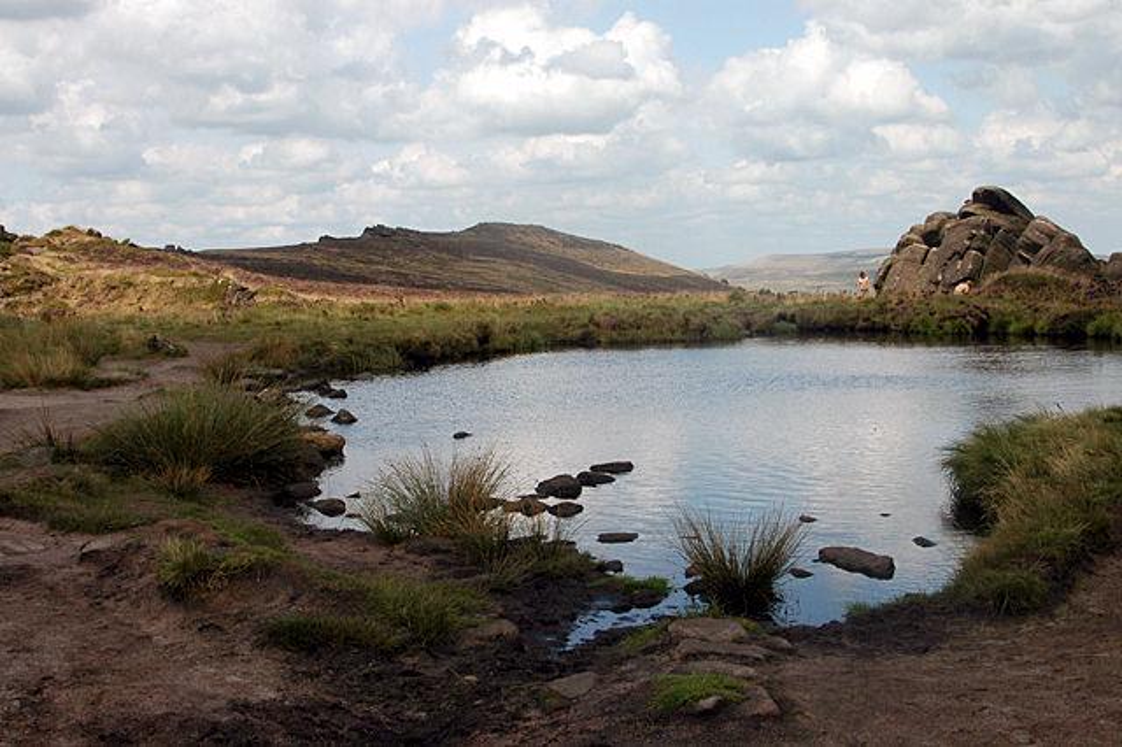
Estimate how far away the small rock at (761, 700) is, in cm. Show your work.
Opposite edges: (736, 708), (779, 708)
Real size ~ 27.6 cm
Apparent size = 779 - 736 = 43 px
Focal length ~ 1120 px
Distance from the camera = focal length * real size / apparent size = 1120 * 27.6 / 43 = 718.9 cm
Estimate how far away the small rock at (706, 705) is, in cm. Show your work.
Opposite edges: (684, 712), (728, 699)
Real size ~ 29.3 cm
Apparent size = sqrt((728 - 684)**2 + (712 - 699)**2) = 46 px
Distance from the camera = focal length * real size / apparent size = 1120 * 29.3 / 46 = 713.4 cm
